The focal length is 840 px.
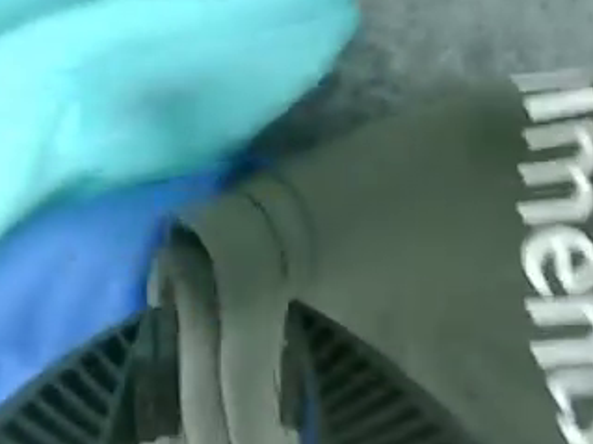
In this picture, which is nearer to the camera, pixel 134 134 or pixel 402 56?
pixel 134 134

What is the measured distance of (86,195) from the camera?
0.146 meters

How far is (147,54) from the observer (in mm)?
121

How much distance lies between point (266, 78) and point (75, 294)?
5.5 centimetres

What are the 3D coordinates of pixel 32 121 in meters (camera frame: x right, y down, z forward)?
(-0.042, -0.016, 0.131)

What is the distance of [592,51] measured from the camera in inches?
6.40

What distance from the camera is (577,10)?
6.37 inches

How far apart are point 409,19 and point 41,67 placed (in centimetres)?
7.3

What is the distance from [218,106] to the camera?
129 mm

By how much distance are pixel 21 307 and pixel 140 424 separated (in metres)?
0.041

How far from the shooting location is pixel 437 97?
165 mm

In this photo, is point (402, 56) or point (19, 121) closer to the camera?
point (19, 121)

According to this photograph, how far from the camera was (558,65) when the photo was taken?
0.163m

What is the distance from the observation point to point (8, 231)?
0.146 metres

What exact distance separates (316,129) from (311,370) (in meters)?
0.065

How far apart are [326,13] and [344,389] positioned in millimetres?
52

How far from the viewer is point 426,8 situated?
16.3 cm

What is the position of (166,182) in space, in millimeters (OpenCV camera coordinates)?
(-23, -7, 147)

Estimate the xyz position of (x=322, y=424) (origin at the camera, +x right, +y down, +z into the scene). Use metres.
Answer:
(0.003, 0.025, 0.103)

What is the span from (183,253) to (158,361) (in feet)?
0.099
